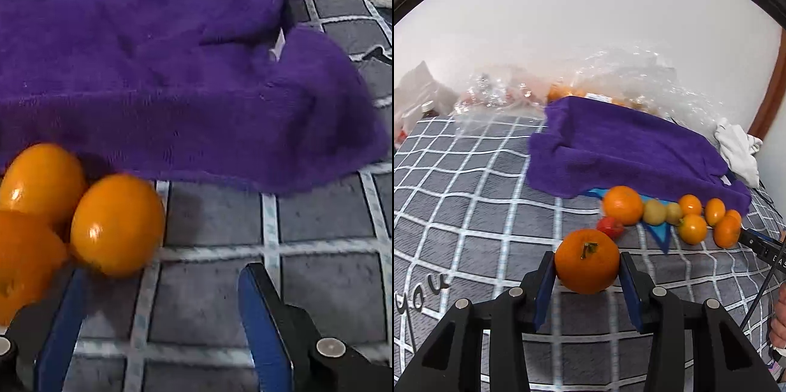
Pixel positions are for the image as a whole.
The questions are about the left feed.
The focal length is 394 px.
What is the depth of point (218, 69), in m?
0.190
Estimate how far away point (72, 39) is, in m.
0.236
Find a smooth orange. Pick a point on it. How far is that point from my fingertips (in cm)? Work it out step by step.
Where the fingertips would meet: pixel (164, 280), depth ≈ 12.9 cm
Smooth orange: pixel (118, 224), depth ≈ 12.3 cm
Forward = object depth - fingertip depth = 12.3 - 12.9 = -0.6 cm
Right of the fingertips ≈ -1.4 cm
Down from the fingertips ≈ -2.0 cm
Distance = sqrt(forward^2 + right^2 + down^2) = sqrt((-0.6)^2 + (-1.4)^2 + (-2.0)^2) = 2.5 cm
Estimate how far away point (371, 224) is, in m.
0.130
